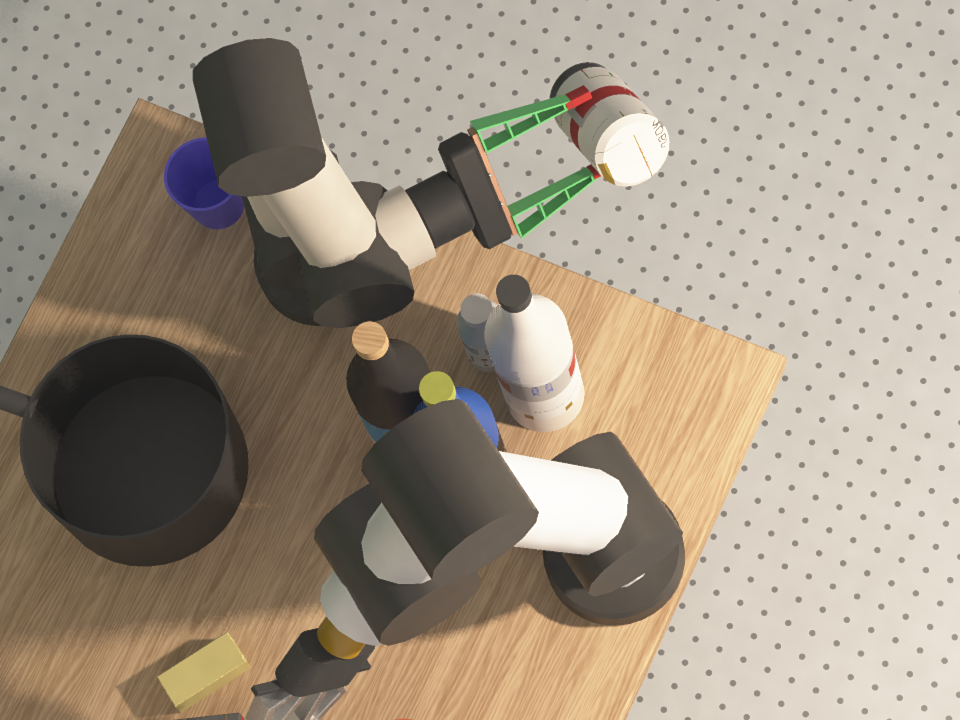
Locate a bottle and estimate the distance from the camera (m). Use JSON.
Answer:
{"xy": [533, 357], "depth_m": 2.800}

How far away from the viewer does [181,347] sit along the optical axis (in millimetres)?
2936

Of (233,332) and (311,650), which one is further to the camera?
(233,332)

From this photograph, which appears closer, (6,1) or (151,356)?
(151,356)

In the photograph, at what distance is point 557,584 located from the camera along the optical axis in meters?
2.906

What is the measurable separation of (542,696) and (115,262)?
2.023 ft

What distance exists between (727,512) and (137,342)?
902mm

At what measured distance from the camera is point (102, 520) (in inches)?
118.45

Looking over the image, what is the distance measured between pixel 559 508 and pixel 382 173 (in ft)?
4.054

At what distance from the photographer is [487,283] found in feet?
9.987

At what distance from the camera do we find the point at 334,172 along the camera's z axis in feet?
9.090

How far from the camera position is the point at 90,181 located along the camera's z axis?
150.18 inches

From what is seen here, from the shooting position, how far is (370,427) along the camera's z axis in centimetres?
287.0

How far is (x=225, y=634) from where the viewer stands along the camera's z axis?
2.933m

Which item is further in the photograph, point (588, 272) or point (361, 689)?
point (588, 272)

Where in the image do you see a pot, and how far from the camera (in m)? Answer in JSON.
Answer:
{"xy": [132, 449], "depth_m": 3.028}

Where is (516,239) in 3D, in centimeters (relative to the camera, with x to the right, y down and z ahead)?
(4.4, -14.4, 372.8)

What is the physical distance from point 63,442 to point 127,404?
0.237 ft

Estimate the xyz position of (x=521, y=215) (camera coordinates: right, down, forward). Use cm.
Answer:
(5.0, -17.3, 373.7)
